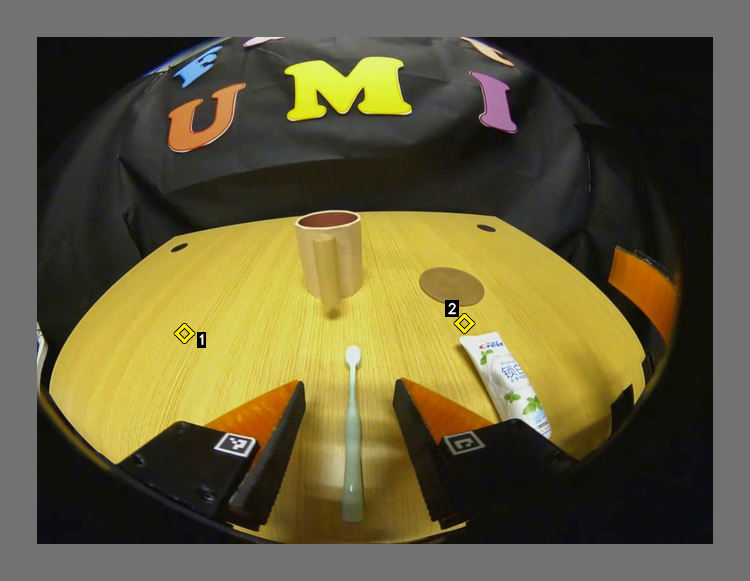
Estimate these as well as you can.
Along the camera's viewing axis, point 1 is 18.4cm out.
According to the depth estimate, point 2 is 22.4cm from the camera.
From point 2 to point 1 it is 31.3cm.
